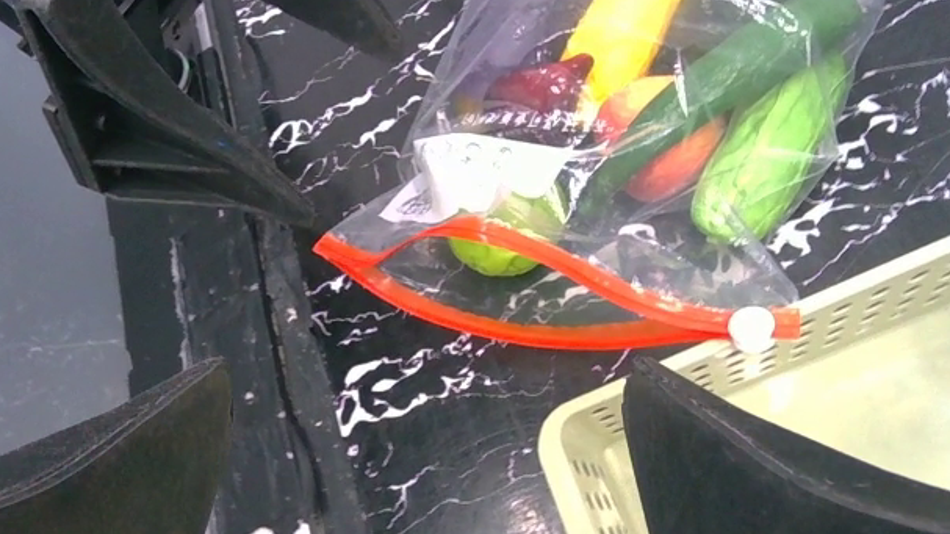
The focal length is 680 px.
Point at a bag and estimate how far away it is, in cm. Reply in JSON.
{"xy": [620, 147], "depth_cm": 31.4}
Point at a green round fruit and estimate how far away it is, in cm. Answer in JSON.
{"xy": [532, 215], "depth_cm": 29.5}
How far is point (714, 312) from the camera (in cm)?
26.6
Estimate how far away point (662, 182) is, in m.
0.314
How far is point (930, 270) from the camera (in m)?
0.258
